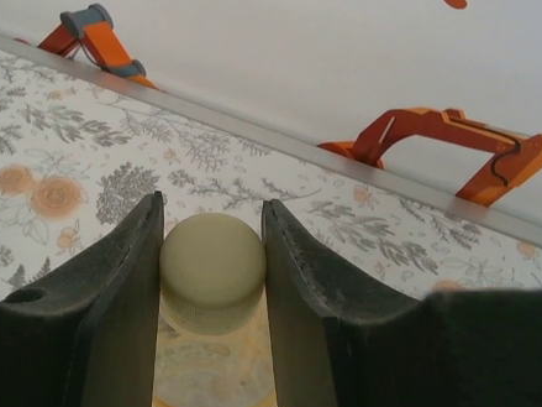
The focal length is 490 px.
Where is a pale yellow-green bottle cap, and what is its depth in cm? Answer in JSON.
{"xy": [211, 252], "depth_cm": 12.8}
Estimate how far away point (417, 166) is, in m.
0.452
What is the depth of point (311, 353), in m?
0.074
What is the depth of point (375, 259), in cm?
38.3
